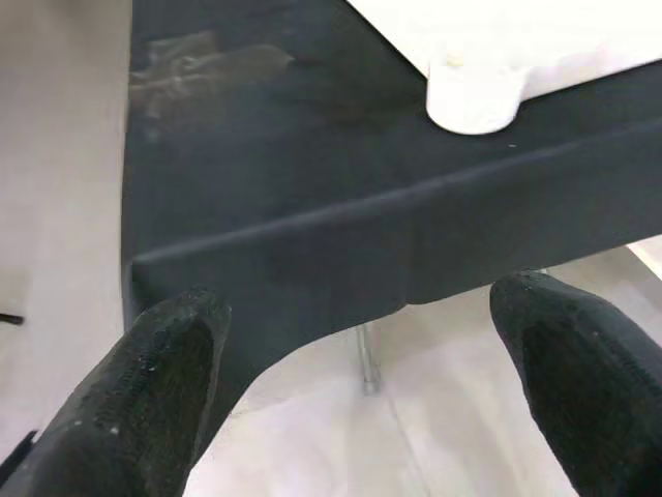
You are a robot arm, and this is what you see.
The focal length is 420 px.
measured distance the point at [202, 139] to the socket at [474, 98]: 20.5 cm
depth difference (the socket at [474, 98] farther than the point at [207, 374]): 18.7 cm
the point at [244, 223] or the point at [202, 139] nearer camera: The point at [244, 223]
